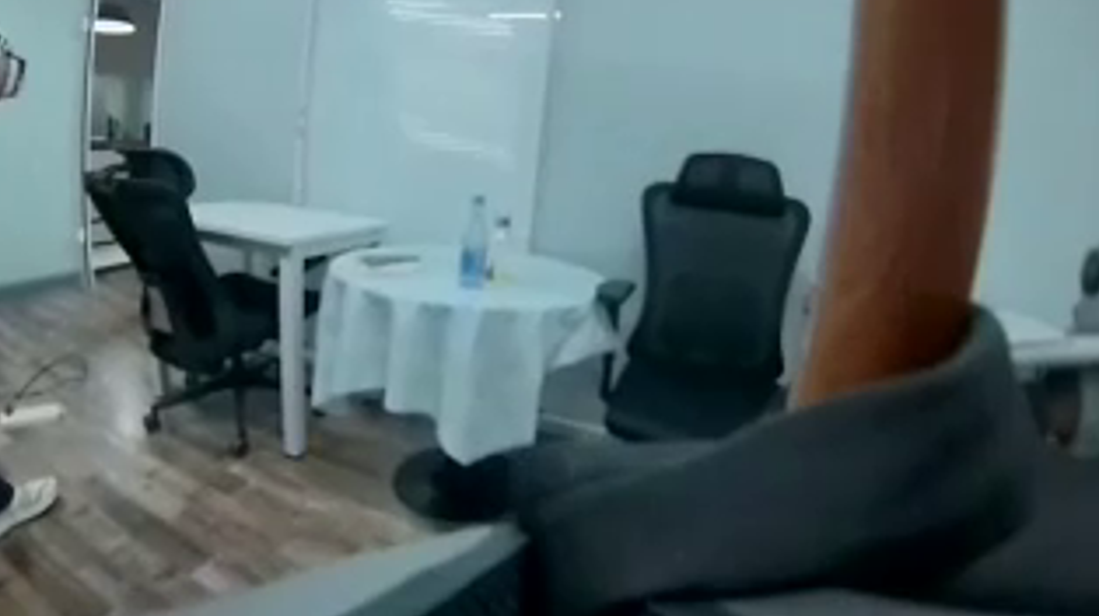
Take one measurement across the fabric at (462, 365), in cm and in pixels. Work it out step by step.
Physical span ≈ 39.2 cm
Opposite edges: (455, 460), (469, 292)
Span in pixels = √((469 − 455)² + (460 − 292)²) = 169 px
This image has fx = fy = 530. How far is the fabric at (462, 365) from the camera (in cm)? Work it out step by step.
Depth = focal length × physical span ÷ span in pixels = 530 × 39.2 ÷ 169 = 122.9 cm
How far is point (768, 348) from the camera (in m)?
1.56
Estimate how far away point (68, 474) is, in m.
1.35
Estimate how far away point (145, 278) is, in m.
1.54
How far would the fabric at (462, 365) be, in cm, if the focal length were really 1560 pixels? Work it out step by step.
Depth = focal length × physical span ÷ span in pixels = 1560 × 39.2 ÷ 169 = 361.8 cm
